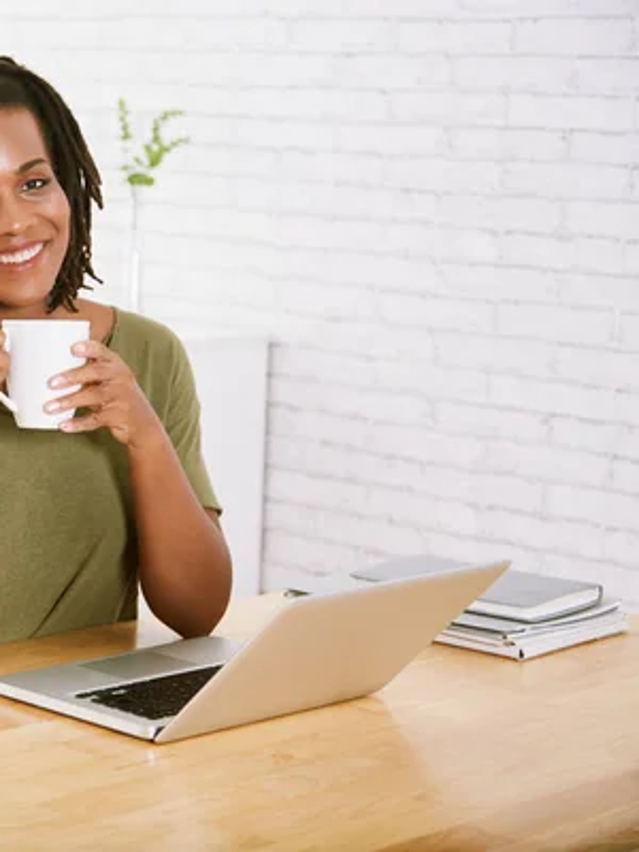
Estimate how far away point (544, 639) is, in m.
3.094
